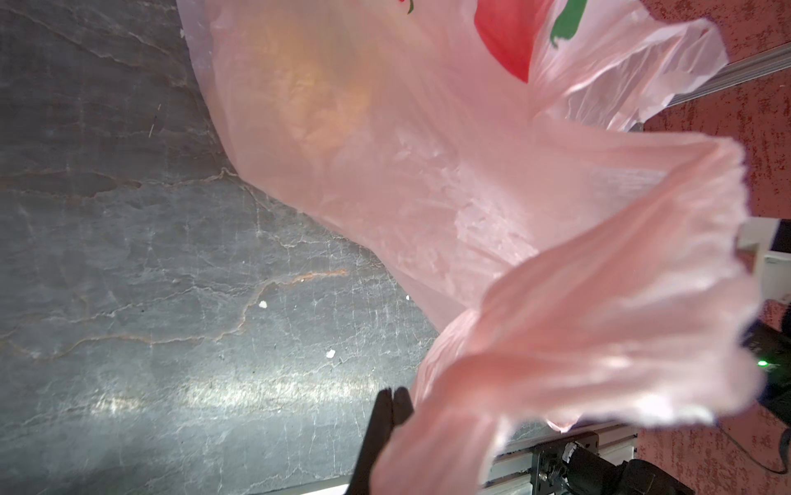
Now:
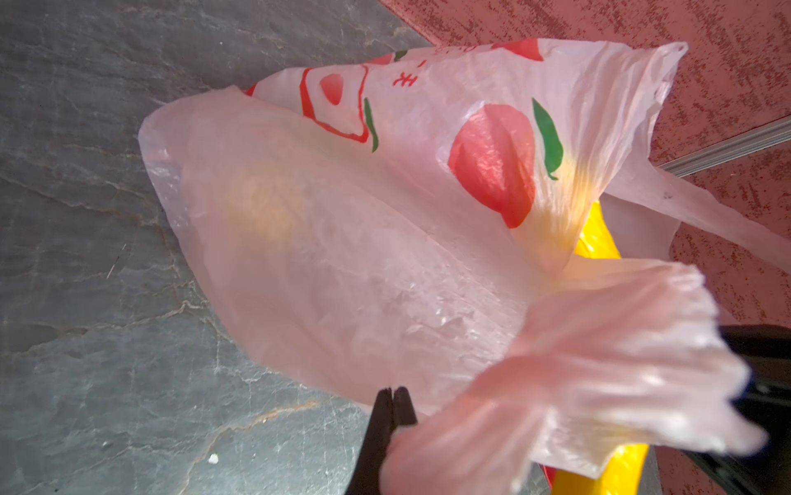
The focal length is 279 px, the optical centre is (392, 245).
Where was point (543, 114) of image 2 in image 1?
out of view
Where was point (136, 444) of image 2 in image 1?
[199, 285]
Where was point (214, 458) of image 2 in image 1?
[263, 304]
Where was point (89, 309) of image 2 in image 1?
[139, 165]
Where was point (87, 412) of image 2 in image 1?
[155, 255]
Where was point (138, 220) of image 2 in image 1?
[168, 79]
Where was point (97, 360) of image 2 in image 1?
[154, 212]
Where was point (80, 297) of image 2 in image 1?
[128, 153]
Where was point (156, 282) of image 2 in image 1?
[195, 146]
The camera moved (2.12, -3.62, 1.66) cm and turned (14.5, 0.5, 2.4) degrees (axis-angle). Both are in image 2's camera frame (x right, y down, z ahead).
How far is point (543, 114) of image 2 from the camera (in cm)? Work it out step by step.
Same point in image 1: out of view, so can't triangulate
Estimated depth: about 13.4 cm
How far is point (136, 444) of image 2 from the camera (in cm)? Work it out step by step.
Same point in image 1: (199, 285)
Lens distortion: small, but non-square pixels can throw off triangulation
Estimated depth: about 18.9 cm
